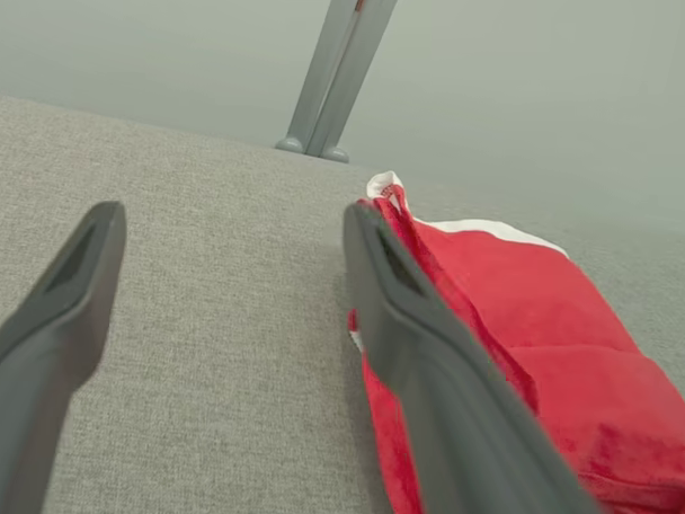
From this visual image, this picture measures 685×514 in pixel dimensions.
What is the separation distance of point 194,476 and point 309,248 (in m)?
0.161

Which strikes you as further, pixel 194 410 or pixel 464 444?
pixel 194 410

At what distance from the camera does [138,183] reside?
0.328 metres

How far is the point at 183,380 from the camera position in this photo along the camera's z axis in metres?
0.234

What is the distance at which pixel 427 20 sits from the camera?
0.687 m

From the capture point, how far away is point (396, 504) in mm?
216

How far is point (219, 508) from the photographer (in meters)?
0.204

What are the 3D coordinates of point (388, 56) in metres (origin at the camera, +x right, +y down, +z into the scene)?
(0.059, -0.257, 0.709)

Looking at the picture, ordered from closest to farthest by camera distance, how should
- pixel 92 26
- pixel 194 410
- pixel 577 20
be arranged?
pixel 194 410, pixel 92 26, pixel 577 20

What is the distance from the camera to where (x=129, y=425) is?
0.690 feet

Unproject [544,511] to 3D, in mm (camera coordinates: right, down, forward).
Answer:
(20, 26, 64)

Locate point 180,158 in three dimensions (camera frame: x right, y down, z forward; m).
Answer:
(-0.115, -0.071, 0.379)

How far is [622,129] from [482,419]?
876mm

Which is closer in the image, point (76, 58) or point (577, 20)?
point (76, 58)

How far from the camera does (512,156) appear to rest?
0.839m

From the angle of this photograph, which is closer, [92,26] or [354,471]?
[354,471]

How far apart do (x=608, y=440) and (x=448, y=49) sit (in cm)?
58.8

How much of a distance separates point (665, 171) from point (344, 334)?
2.583 feet

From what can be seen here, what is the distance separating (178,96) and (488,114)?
0.421 m

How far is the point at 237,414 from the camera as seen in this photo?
0.768ft

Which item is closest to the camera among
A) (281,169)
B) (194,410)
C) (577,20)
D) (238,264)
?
(194,410)

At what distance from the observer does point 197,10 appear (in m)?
0.616

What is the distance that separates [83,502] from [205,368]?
75mm
